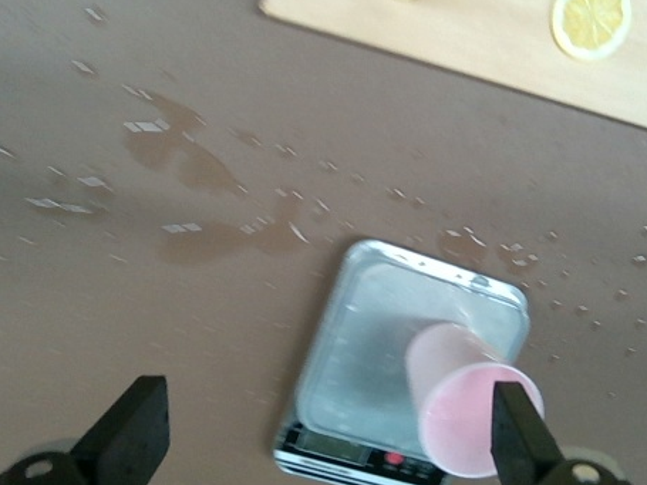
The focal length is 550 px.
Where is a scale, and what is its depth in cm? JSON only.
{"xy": [350, 423], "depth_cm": 41.4}
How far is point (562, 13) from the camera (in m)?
0.387
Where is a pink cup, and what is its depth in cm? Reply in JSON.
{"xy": [454, 370], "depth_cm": 33.1}
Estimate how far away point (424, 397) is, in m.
0.335
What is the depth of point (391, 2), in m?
0.372
